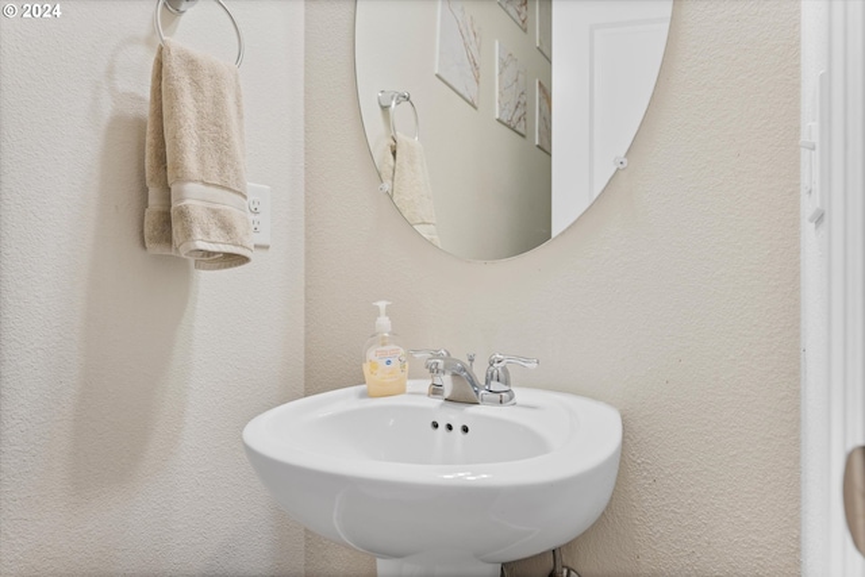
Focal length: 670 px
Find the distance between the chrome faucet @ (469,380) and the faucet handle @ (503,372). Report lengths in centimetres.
About 5.9 cm, straight-line.
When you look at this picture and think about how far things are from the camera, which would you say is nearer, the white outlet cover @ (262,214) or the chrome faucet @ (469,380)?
Pretty sure it's the chrome faucet.
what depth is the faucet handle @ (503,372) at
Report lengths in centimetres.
Looks like 112.7 cm.
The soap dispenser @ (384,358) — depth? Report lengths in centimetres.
About 118.1 cm.
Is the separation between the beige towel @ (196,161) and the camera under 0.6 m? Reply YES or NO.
NO.
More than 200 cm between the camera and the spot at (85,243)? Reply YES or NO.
NO.
